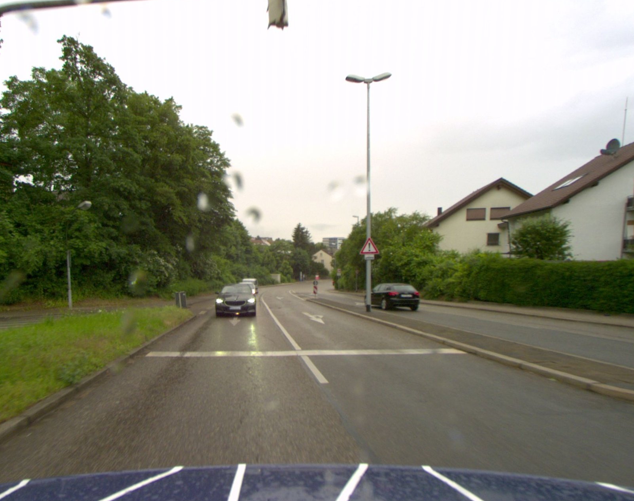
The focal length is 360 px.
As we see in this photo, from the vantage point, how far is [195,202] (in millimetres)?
29195

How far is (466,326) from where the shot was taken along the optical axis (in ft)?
47.4

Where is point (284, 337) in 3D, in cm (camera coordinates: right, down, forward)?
(-104, 262, 1062)

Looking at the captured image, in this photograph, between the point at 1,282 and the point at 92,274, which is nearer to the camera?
the point at 1,282

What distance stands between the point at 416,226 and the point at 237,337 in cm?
3086

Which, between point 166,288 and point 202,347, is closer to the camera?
point 202,347

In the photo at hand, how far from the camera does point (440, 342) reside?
9.70m

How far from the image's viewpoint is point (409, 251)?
36032mm

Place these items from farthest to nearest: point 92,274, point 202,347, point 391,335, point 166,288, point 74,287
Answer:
point 166,288, point 92,274, point 74,287, point 391,335, point 202,347

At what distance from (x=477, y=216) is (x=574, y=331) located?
35.3 m

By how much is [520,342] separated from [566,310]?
10.2 meters

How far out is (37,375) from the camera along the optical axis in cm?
423

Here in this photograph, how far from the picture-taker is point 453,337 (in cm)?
1055

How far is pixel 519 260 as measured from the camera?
23.1m

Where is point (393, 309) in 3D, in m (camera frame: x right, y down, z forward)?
(3.50, 2.95, 18.73)

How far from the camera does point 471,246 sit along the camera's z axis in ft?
155

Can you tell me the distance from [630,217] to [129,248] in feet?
116

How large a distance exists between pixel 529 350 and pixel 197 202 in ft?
84.0

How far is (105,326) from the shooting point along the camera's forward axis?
8562mm

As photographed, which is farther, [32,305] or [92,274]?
[92,274]

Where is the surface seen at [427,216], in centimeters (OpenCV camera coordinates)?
(1045, -323, 3997)

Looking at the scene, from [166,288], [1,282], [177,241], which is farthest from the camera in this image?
[177,241]

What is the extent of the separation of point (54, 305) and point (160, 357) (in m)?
14.4
